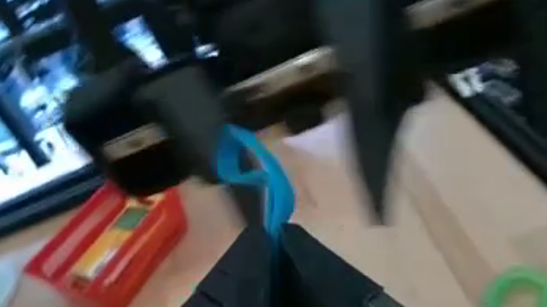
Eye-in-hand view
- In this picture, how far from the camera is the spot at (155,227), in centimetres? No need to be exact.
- Approximately 51 centimetres
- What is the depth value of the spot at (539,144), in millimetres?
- Approximately 459 millimetres
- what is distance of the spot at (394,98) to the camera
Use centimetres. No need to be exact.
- Approximately 18 centimetres
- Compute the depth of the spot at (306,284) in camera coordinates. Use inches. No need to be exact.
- Approximately 3 inches
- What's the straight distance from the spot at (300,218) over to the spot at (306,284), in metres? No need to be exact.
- Approximately 0.43 metres
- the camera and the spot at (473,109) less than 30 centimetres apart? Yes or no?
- No
